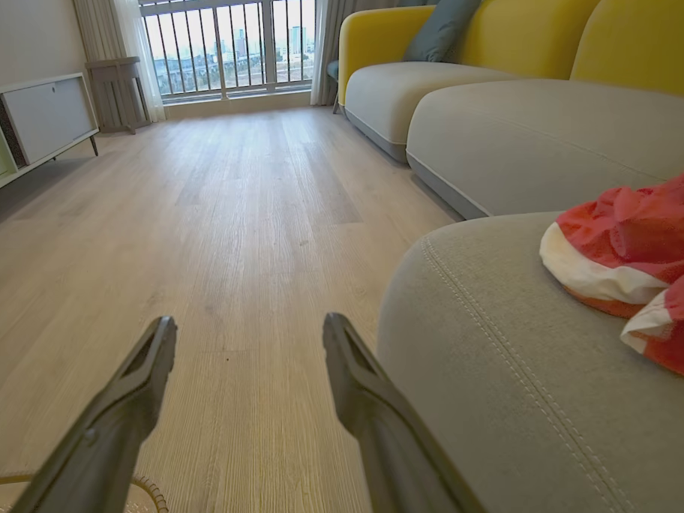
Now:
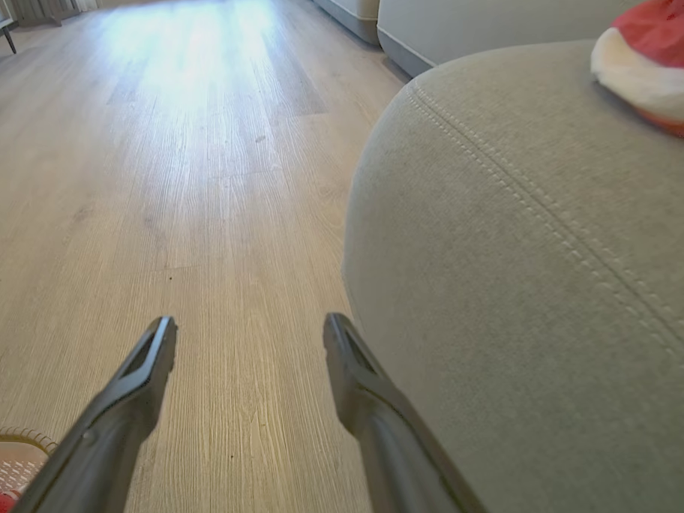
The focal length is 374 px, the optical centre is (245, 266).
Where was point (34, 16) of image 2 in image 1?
[113, 125]
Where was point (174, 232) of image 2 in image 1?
[231, 321]
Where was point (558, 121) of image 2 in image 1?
[515, 286]
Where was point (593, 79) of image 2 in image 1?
[540, 259]
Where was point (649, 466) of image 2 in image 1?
[547, 496]
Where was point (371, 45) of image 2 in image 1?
[401, 163]
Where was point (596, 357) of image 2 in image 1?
[523, 435]
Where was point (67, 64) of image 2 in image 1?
[141, 166]
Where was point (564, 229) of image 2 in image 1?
[510, 358]
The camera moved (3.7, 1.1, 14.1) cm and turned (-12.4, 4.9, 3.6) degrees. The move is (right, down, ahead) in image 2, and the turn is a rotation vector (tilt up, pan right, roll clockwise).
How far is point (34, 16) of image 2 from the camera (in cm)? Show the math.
In image 1: (113, 125)
Lens distortion: too large to triangulate
Estimated depth ~ 271.6 cm
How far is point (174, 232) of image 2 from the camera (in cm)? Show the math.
In image 1: (231, 321)
Lens distortion: small
Corrected for the turn = (231, 321) rotated by (12.4, -4.9, -3.6) degrees = (200, 242)
Shift in x = 200 - 174 = 26 px
Pixels from centre = 200 - 245 = -45 px
Depth = (focal length * move right - pixels from centre * move ahead) / shift = (374 * 3.7 - (-45) * 14.1) / 26 = (1383.8 - (-634.5)) / 26 = 2018.3 / 26 = 77.6 cm
